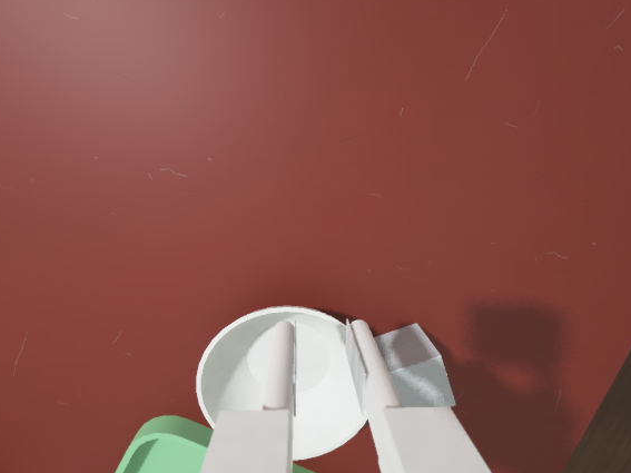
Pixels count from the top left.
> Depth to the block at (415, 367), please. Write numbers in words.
nineteen centimetres
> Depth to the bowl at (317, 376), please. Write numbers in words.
twenty-three centimetres
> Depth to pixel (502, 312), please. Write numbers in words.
twenty-three centimetres
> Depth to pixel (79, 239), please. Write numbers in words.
twenty centimetres
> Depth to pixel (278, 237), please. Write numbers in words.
twenty centimetres
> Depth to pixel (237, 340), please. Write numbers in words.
twenty-one centimetres
